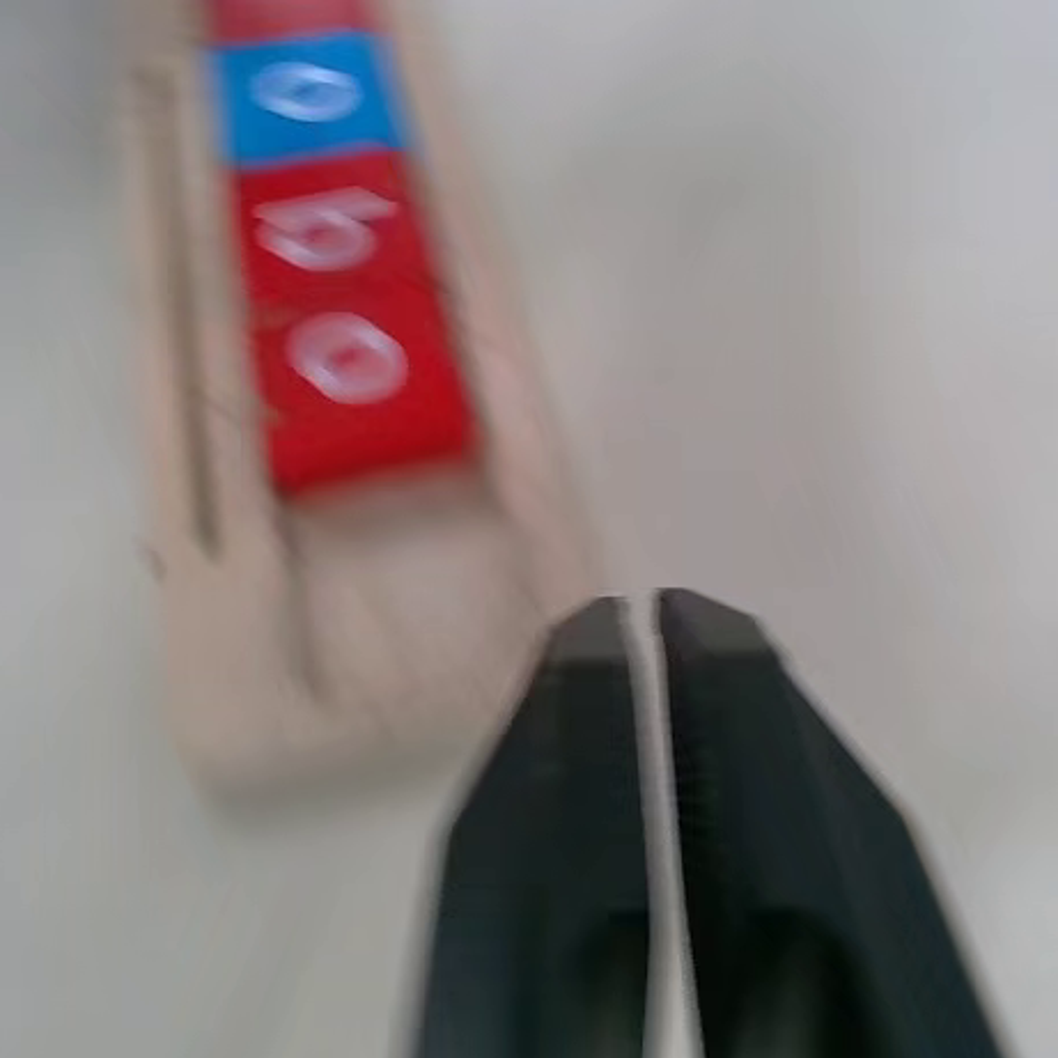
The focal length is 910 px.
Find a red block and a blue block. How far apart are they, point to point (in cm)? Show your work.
Red block: pixel (324, 228), depth ≈ 14.3 cm
Blue block: pixel (299, 97), depth ≈ 15.4 cm
Difference across the image ≈ 2.8 cm
Depth difference = 15.4 - 14.3 = 1.1 cm
Straight-line distance = √(difference across the image² + depth difference²) = √(2.8² + 1.1²) = 3.0 cm
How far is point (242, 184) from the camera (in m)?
0.145
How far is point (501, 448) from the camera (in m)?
0.141
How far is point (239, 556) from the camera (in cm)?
13.0
